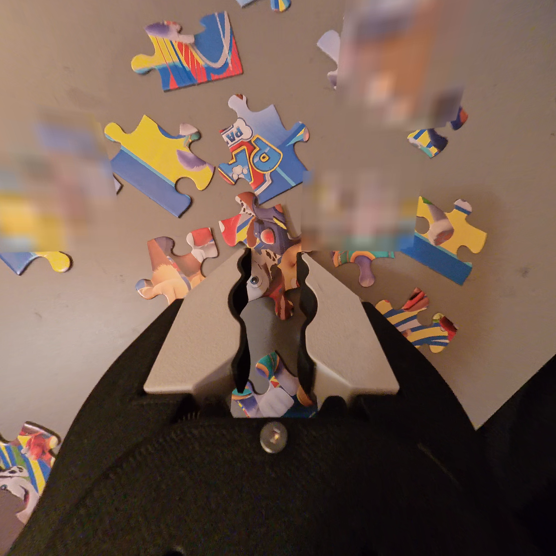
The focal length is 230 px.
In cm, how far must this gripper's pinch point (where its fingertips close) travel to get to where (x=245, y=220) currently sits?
3.5

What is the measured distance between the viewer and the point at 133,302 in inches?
6.20

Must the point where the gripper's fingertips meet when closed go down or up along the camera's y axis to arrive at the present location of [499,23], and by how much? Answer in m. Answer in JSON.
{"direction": "up", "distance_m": 0.178}

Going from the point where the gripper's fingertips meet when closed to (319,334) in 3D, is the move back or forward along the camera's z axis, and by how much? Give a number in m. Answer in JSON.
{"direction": "back", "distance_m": 0.073}

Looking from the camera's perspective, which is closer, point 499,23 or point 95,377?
point 95,377

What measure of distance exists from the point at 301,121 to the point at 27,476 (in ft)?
0.981

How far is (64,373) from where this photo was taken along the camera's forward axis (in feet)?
0.503

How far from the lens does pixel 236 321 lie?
8.5 centimetres

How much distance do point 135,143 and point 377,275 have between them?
7.56 inches

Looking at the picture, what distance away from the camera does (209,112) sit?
16.3cm

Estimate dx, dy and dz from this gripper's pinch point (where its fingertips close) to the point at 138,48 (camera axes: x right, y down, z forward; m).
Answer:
(-0.095, -0.143, 0.007)

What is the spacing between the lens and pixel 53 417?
152 millimetres

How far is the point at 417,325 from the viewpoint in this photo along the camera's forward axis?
0.558 ft

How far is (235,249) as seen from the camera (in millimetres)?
164

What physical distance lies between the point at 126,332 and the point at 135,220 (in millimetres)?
76

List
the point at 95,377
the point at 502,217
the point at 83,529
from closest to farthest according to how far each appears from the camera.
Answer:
the point at 83,529 < the point at 95,377 < the point at 502,217

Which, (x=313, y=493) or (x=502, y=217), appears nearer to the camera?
(x=313, y=493)

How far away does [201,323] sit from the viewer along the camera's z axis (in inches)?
3.30

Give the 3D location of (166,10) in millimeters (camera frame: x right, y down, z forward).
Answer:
(-77, -185, 161)

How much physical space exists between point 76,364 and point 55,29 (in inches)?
8.83

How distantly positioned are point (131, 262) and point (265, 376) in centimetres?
12.0

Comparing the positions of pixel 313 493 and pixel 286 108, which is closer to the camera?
pixel 313 493

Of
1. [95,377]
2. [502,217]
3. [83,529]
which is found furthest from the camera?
[502,217]

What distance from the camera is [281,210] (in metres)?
0.163

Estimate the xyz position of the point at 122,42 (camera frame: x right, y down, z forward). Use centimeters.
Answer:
(-10.6, -16.0, 15.9)

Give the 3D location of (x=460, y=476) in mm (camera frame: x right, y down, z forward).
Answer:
(37, 41, 48)

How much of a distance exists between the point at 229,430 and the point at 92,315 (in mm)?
154
